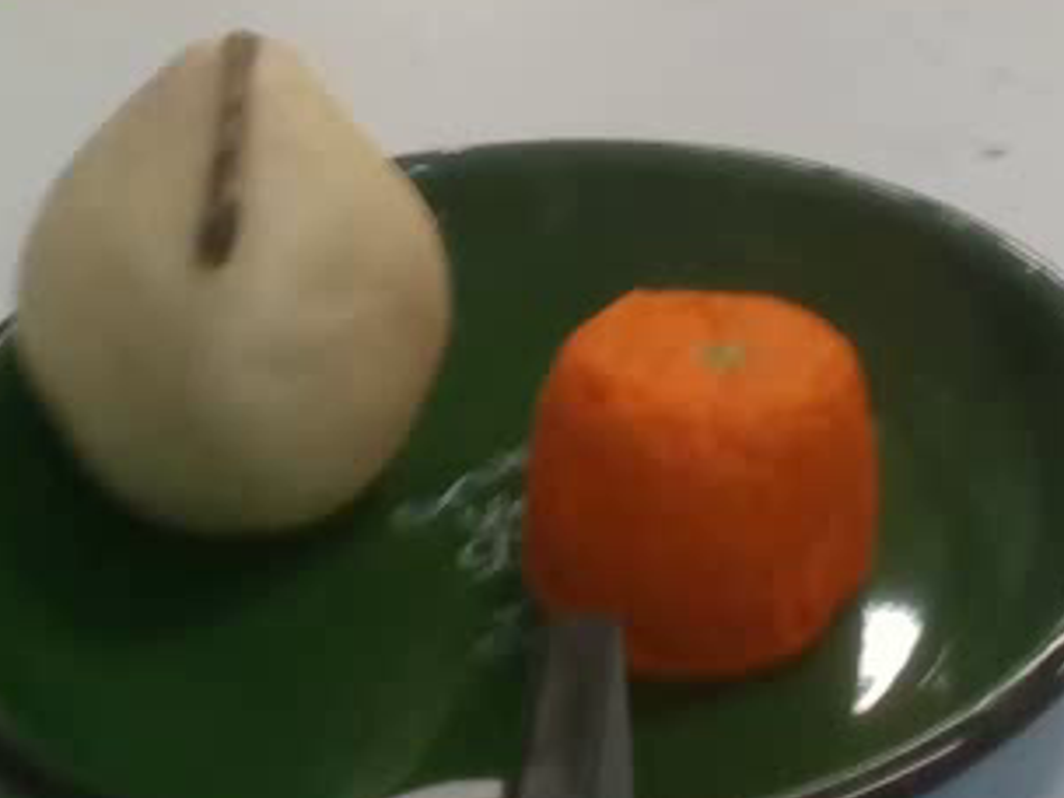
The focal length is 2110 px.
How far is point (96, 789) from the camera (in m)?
0.302
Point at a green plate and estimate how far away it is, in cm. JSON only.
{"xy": [204, 694], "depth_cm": 36.4}
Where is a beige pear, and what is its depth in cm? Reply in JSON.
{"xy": [236, 271], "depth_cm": 35.9}
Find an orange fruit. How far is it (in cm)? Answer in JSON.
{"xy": [701, 463], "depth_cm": 34.6}
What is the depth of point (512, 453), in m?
0.424
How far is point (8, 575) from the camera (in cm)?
37.0
